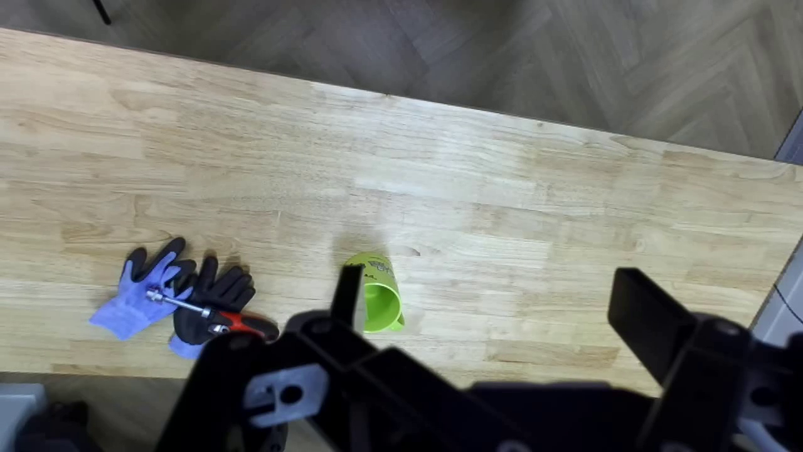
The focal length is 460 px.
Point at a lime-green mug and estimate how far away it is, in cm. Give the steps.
Position in the image: (389, 311)
Opposite edges: (365, 252), (386, 329)
Size in pixels = sqrt((386 - 365)^2 + (329 - 252)^2) = 80 px
Real size ≈ 12.3 cm
Depth = focal length * real size / size in pixels = 460 * 12.3 / 80 = 70.7 cm
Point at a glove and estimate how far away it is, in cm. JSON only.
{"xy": [129, 311], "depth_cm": 68.3}
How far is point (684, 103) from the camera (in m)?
1.460
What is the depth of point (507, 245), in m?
0.756
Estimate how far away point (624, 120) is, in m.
1.458
